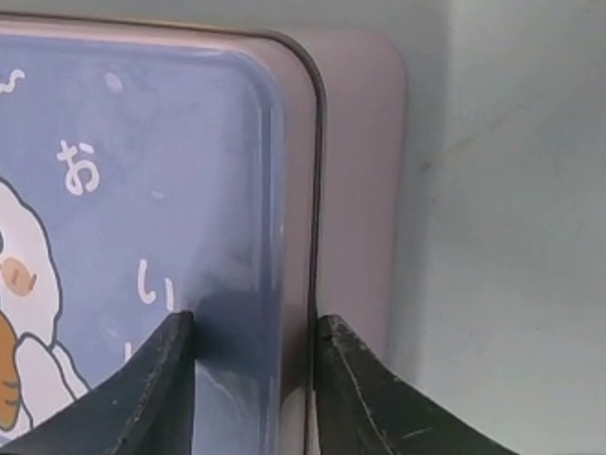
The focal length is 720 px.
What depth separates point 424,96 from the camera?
16.2cm

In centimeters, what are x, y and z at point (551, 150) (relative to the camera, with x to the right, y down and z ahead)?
(5.1, -1.6, 15.1)

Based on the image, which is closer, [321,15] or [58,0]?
[321,15]

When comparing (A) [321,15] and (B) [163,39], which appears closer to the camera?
(B) [163,39]

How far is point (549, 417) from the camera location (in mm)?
165

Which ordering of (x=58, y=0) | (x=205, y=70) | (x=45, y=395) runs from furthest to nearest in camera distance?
(x=58, y=0) > (x=45, y=395) > (x=205, y=70)

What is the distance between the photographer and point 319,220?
0.456 feet

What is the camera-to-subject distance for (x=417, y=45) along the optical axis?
16.0cm

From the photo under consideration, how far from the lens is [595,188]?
148 mm

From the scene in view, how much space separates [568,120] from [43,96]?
11.0cm

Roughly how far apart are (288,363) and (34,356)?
77 millimetres

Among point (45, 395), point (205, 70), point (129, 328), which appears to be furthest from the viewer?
point (45, 395)

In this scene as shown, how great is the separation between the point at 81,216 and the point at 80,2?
8.4 centimetres

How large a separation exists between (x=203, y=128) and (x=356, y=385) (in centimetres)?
5.7

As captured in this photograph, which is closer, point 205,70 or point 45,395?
point 205,70

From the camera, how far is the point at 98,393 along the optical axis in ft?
0.319

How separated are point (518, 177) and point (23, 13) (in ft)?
0.507

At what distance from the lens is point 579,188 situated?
0.150m

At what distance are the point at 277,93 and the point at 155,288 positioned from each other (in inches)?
2.01

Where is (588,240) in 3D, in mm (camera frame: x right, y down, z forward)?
(59, 3, 152)

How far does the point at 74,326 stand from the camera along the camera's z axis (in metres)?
0.168

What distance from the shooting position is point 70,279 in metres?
0.164

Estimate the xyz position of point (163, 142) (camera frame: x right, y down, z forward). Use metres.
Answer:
(-0.027, -0.016, 0.139)
